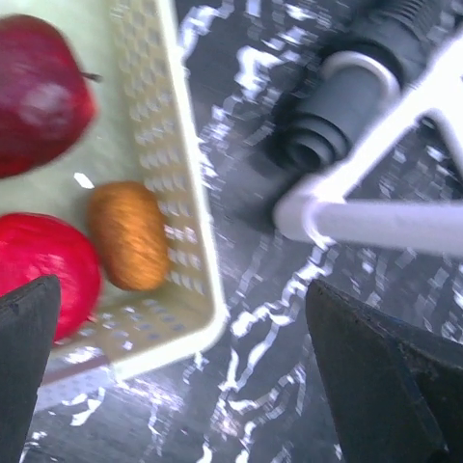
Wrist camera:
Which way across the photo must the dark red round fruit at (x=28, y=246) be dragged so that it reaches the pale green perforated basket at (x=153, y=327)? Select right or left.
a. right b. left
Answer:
a.
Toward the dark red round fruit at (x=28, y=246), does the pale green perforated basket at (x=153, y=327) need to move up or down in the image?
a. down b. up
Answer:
b.
